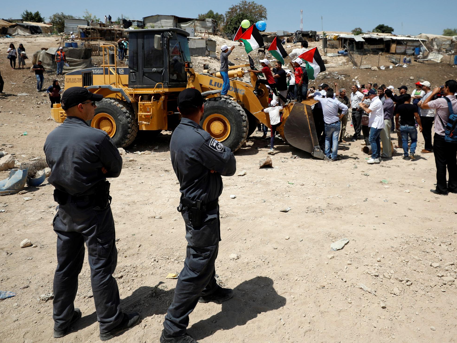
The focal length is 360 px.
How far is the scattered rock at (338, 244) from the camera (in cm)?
392.8
